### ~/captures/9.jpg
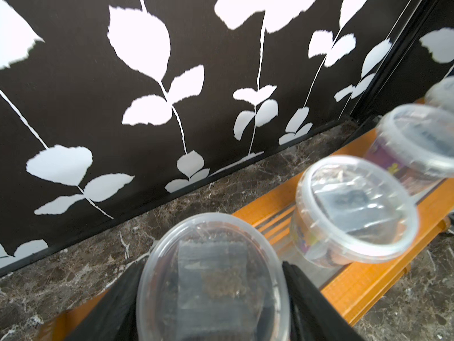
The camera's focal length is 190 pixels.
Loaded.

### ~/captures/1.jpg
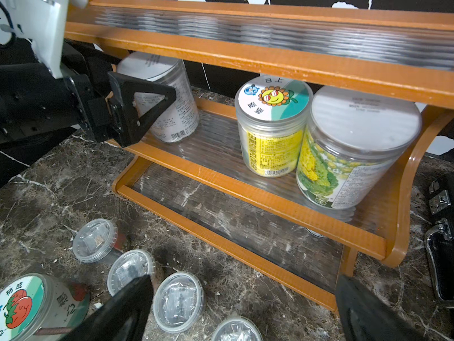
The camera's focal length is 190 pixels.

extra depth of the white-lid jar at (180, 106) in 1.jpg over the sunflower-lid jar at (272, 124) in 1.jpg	10cm
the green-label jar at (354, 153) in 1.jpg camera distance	14cm
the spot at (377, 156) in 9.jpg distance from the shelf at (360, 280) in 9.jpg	11cm
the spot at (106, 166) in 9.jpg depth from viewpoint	38cm
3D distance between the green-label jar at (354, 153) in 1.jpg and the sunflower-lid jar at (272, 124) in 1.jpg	7cm
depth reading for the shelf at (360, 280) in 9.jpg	16cm
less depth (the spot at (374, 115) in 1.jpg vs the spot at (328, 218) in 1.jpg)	The spot at (374, 115) in 1.jpg
